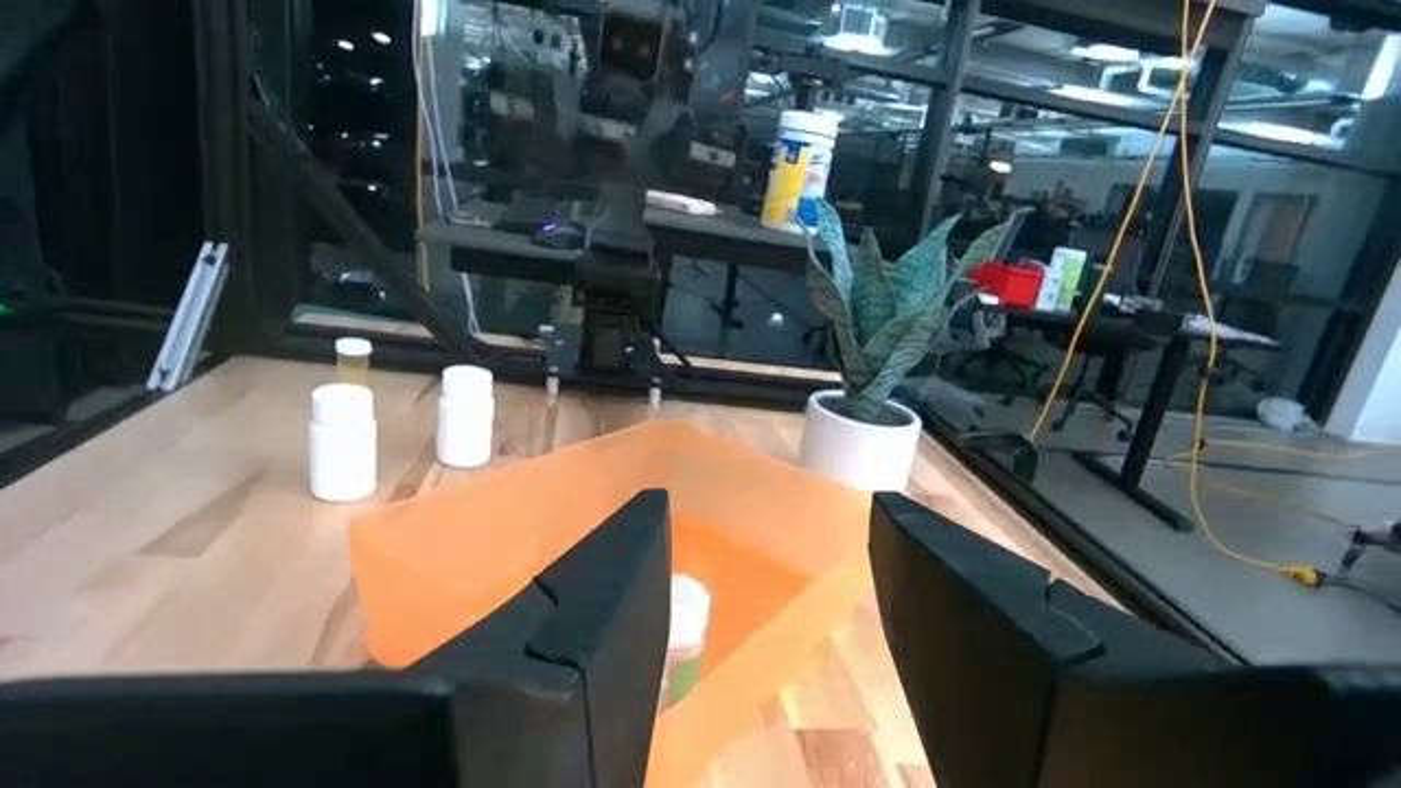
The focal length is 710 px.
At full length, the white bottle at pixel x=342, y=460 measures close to seventy-seven millimetres.
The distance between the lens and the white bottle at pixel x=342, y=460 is four hundred fifty-four millimetres.
